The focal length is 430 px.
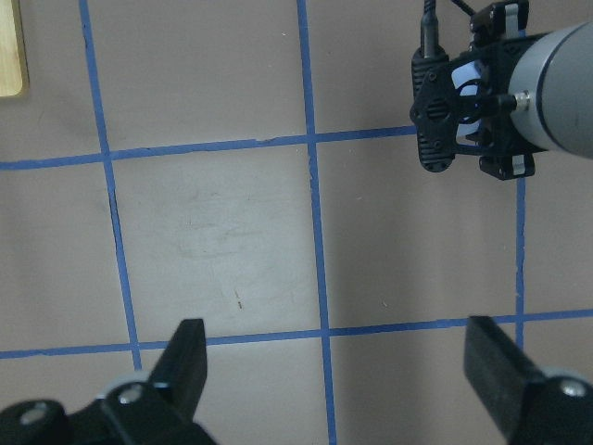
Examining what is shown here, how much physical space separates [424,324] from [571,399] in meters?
0.458

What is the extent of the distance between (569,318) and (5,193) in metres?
0.697

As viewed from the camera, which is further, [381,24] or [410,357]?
[410,357]

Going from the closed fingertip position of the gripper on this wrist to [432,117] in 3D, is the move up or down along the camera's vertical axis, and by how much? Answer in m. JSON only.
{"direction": "up", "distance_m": 0.110}

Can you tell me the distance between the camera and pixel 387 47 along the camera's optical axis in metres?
0.477

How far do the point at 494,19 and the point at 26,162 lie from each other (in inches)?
19.96

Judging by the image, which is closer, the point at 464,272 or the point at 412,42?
the point at 412,42

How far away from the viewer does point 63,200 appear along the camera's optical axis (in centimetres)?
51.0

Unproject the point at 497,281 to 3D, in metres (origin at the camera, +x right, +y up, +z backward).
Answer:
(0.233, -0.073, -0.523)

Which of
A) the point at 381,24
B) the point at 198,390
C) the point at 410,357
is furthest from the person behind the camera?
the point at 410,357

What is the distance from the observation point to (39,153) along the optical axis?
50.1 centimetres

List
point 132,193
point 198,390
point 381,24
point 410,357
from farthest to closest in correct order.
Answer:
point 410,357 > point 132,193 > point 381,24 > point 198,390

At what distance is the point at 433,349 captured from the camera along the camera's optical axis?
0.539 m

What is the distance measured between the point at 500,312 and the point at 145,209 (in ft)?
1.468

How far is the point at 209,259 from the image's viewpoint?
522 millimetres

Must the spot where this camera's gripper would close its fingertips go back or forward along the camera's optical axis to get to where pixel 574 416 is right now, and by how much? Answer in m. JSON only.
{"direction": "back", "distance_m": 0.070}

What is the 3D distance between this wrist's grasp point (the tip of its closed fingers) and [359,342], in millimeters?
400

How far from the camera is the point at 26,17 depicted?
47.5 cm

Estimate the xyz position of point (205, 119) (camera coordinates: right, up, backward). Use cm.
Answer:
(-11.3, 11.6, -49.2)

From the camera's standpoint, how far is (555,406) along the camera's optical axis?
9.2 centimetres

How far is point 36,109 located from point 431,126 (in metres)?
0.442

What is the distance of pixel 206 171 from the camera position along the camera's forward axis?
19.80 inches

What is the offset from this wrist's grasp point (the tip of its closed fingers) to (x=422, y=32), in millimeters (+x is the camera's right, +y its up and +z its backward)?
(81, 187, -181)

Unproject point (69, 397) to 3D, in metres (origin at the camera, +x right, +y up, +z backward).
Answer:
(-0.303, -0.227, -0.556)

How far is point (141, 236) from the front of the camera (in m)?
0.517

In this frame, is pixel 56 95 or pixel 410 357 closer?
pixel 56 95

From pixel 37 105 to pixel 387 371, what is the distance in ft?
1.715
